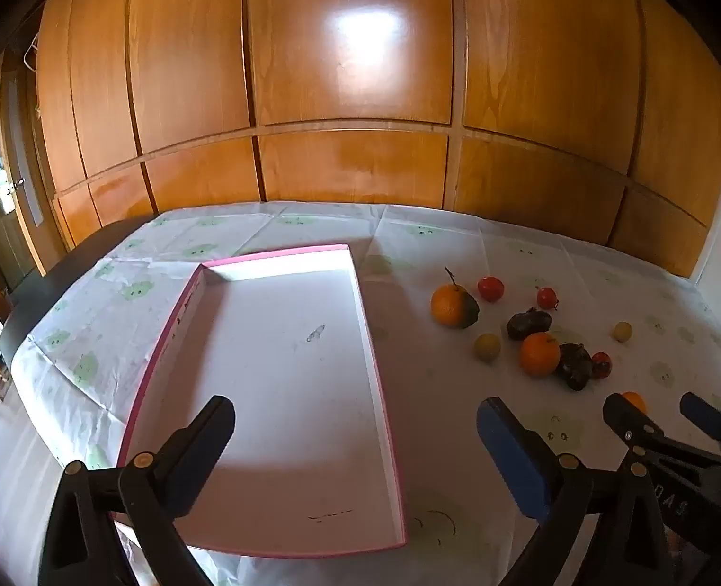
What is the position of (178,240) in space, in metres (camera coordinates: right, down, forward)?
(-0.326, -0.099, 0.443)

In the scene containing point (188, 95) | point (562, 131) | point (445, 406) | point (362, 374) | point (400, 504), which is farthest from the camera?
point (188, 95)

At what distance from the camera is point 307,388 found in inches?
8.37

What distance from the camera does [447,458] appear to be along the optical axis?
0.168m

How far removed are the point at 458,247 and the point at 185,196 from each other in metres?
0.639

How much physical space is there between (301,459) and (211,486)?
0.220 ft

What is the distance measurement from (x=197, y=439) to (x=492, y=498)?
0.178 metres

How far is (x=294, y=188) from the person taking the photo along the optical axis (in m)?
0.554

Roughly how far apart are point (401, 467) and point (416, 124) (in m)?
0.496

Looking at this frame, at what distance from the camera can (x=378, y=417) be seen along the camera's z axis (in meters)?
0.182

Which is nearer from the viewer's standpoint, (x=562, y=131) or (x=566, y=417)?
(x=566, y=417)

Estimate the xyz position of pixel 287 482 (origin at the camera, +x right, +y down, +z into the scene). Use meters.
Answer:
(-0.047, 0.119, 0.152)

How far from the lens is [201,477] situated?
0.203 ft

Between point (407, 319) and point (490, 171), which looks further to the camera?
point (490, 171)

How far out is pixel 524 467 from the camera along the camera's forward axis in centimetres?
6.2

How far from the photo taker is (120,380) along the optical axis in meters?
0.208

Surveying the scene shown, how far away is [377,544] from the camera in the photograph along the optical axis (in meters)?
0.120

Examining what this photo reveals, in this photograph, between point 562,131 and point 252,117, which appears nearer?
point 562,131

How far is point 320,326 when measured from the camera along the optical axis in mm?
267

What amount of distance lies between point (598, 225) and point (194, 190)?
0.904 meters

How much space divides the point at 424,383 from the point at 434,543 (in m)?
0.124

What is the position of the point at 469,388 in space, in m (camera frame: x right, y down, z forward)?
(0.089, 0.076, 0.214)

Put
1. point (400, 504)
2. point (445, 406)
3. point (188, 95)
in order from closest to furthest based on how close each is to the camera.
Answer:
point (400, 504)
point (445, 406)
point (188, 95)
